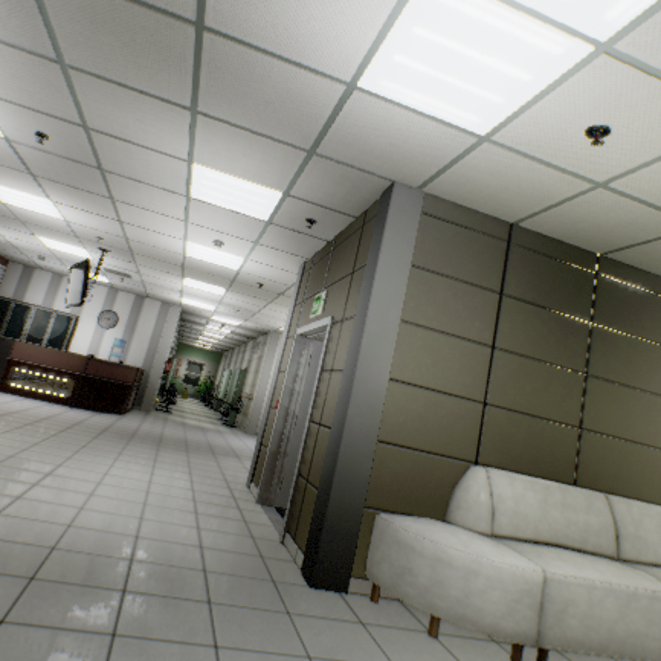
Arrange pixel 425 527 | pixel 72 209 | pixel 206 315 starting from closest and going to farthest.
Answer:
1. pixel 425 527
2. pixel 72 209
3. pixel 206 315

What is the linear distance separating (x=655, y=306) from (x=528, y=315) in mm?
1514

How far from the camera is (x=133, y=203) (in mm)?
6328

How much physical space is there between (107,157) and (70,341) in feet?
34.7

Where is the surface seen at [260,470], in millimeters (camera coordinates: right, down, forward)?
(-924, 1794, 6468)

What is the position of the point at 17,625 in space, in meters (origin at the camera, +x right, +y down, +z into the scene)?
(-1.44, 1.34, 2.31)

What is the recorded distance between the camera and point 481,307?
173 inches

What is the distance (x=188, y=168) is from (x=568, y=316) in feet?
13.2

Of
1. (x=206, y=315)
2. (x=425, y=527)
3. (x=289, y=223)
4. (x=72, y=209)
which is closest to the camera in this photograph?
(x=425, y=527)

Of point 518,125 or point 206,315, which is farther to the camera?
point 206,315

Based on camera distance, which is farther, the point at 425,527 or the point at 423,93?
the point at 425,527

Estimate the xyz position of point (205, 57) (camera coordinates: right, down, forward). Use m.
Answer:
(-0.83, -1.81, 3.07)

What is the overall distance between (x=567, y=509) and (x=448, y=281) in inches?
82.9

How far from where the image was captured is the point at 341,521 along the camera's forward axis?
3.82 m

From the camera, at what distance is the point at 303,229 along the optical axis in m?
5.91

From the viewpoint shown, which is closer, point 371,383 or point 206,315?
point 371,383

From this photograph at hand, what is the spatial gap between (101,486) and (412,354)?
345 centimetres

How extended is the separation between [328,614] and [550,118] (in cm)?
346

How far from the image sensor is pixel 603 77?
2582mm

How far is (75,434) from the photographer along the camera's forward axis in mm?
7729

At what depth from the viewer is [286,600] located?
11.0 ft

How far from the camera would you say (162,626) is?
263 cm

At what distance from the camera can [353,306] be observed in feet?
14.8
